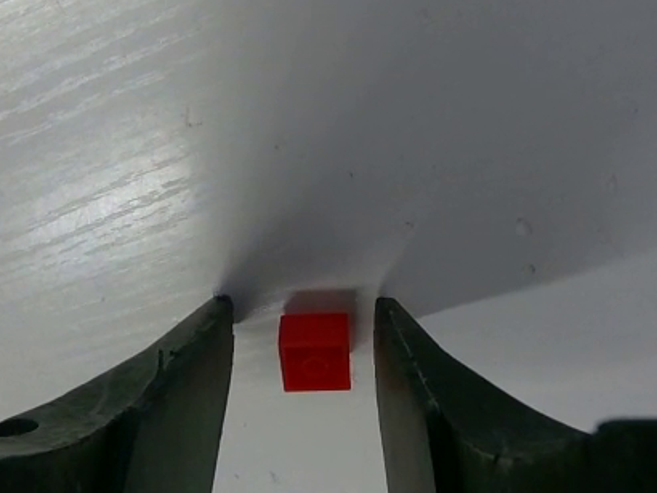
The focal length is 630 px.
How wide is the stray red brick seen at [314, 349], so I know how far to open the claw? Approximately 0.016 m.
